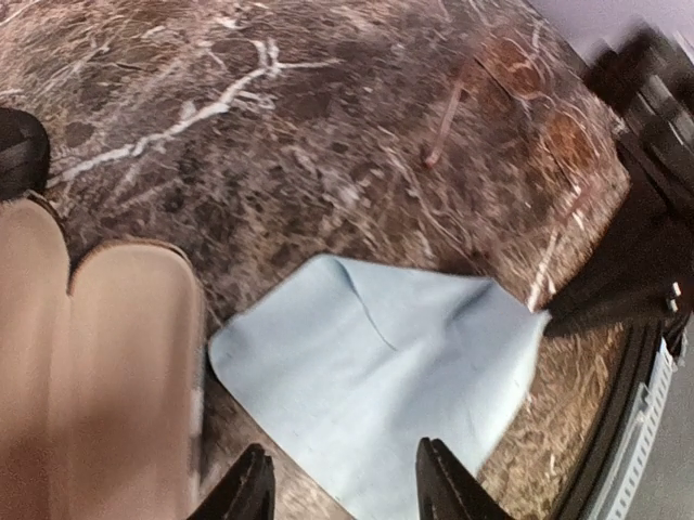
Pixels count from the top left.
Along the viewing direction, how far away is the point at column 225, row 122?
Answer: 17.7 centimeters
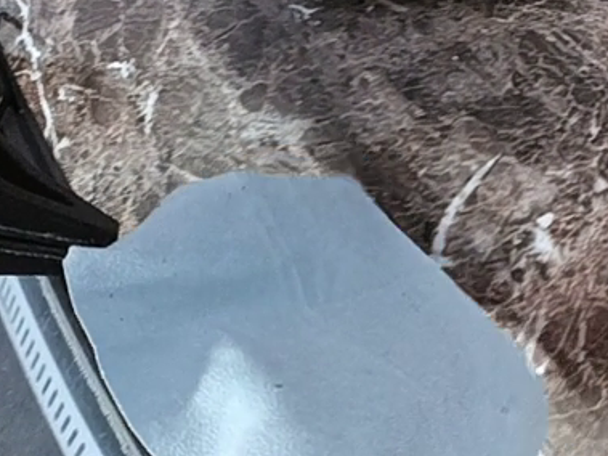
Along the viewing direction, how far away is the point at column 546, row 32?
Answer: 19.6 centimeters
